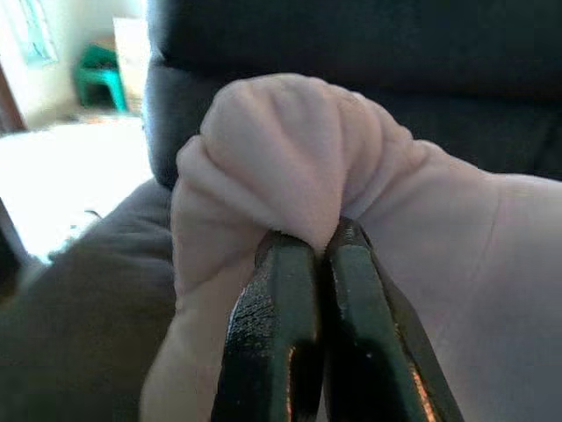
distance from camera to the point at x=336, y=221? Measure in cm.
8
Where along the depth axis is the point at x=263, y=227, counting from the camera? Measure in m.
0.09
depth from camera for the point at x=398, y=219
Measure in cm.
11
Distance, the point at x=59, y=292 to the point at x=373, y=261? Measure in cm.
38
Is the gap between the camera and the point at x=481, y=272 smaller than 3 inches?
Nope
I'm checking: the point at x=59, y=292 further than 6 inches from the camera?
Yep
